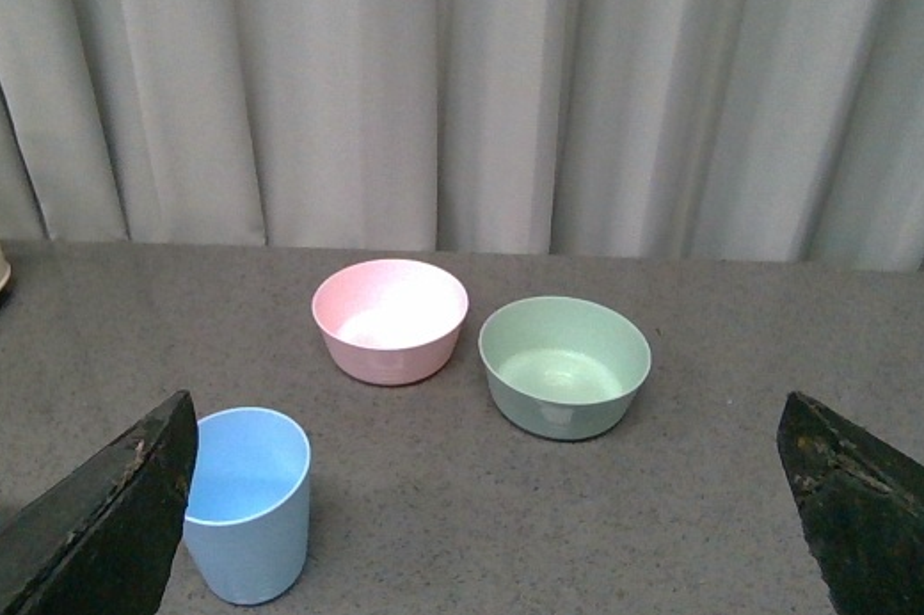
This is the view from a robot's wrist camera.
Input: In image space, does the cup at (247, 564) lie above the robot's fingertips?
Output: No.
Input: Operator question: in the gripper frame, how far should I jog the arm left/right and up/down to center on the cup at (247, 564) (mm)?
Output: Move the gripper 93 mm to the left and 241 mm down.
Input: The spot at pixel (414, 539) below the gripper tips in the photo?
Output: Yes.
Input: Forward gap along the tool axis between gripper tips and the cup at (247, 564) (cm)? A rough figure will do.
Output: Roughly 15 cm.
